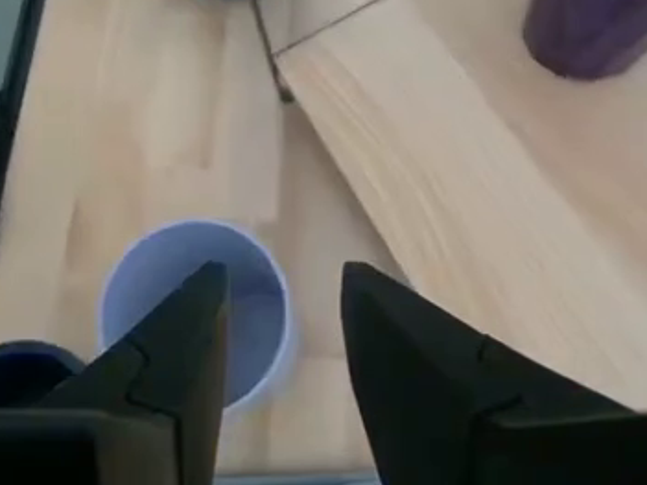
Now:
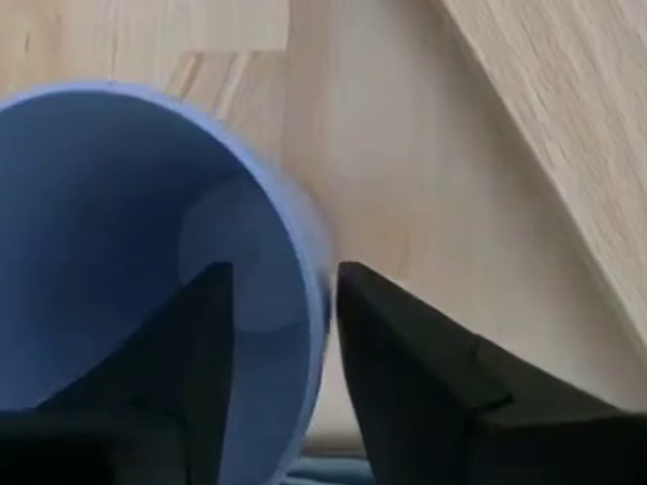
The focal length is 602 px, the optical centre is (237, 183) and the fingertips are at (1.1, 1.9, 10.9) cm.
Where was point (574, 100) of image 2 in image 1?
[428, 260]
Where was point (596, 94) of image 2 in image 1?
[440, 260]
